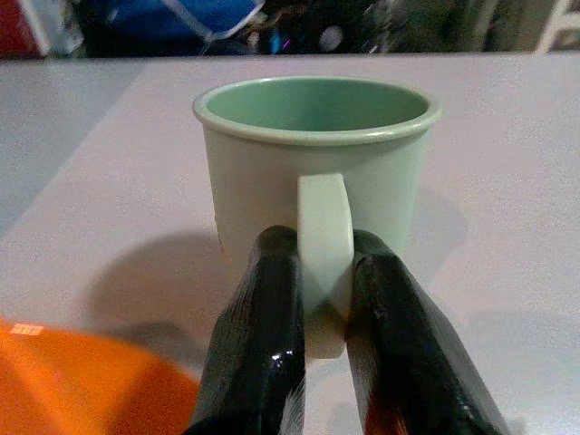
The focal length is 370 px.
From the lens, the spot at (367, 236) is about 0.090 m away.
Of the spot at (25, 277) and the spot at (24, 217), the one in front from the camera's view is the spot at (25, 277).
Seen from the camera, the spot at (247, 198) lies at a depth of 0.116 m.
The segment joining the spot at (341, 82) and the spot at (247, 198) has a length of 0.081 m.
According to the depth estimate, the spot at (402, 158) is 0.106 m from the camera.
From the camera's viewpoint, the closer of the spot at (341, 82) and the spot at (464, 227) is the spot at (341, 82).
